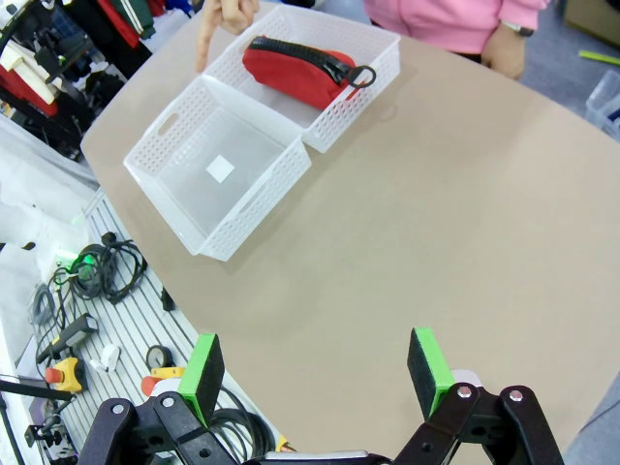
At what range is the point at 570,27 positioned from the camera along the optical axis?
1382mm

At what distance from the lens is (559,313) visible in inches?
12.80

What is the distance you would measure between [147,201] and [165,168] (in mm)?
72

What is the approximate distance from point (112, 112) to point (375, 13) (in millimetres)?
708

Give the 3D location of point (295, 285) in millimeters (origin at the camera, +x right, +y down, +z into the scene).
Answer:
(-18, 60, 452)

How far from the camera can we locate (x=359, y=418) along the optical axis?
1.205 ft

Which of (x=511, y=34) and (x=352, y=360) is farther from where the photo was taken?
(x=511, y=34)

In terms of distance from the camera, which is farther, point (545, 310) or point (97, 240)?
point (97, 240)

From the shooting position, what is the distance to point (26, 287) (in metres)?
1.596

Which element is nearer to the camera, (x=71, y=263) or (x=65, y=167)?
(x=71, y=263)

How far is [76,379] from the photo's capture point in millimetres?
671

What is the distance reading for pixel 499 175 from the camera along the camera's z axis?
1.327 ft

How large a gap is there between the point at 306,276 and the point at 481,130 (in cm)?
31.4

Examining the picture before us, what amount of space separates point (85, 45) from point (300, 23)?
419mm

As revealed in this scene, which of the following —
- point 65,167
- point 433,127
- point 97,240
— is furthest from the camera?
point 65,167

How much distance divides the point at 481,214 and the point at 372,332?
19.7 centimetres

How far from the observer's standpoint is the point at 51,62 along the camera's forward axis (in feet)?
1.457

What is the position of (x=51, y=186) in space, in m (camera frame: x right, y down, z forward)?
(-1.412, -0.287, 1.544)

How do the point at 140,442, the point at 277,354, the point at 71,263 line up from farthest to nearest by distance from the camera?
the point at 71,263 → the point at 277,354 → the point at 140,442

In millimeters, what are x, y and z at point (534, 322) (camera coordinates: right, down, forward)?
(253, 94, 334)

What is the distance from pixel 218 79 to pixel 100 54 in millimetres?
1541

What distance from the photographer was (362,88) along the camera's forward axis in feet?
1.518

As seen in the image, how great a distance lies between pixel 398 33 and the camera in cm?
63.6
